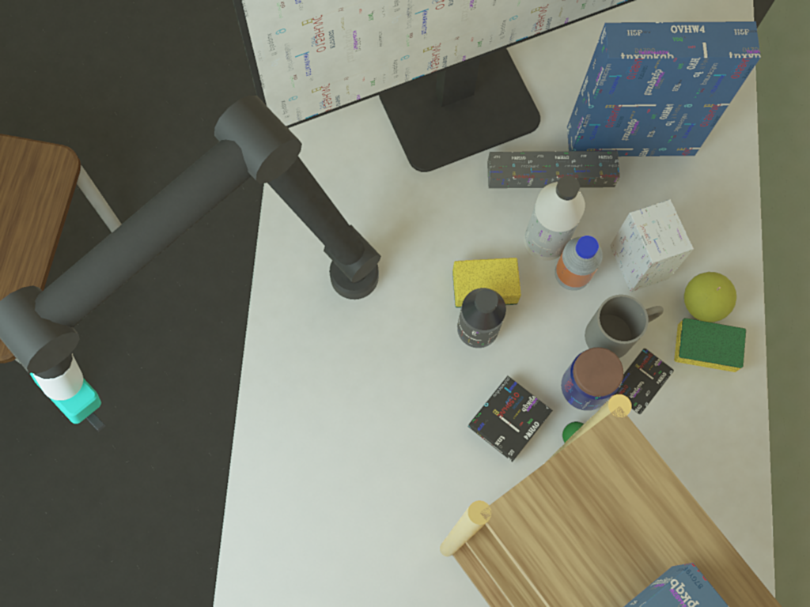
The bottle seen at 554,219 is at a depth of 1.37 m.
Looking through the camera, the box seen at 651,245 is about 1.38 m away.
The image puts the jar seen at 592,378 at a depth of 1.35 m.
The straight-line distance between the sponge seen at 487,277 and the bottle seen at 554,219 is 0.14 m.
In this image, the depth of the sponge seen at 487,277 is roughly 1.46 m.
